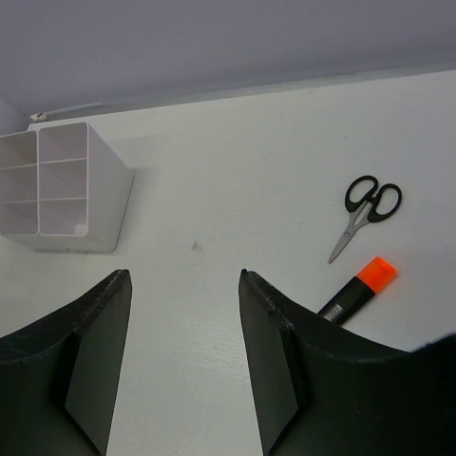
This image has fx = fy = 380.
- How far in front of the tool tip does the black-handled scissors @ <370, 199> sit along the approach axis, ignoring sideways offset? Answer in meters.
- It's 0.226 m.
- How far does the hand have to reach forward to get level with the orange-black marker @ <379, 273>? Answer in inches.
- That'd be 5.4 in.
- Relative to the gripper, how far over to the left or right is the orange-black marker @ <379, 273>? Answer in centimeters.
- From here, 20.3 cm right.
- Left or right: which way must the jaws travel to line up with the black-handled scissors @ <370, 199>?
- Right, as far as I can tell.
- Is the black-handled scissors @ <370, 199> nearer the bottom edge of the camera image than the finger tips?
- No.
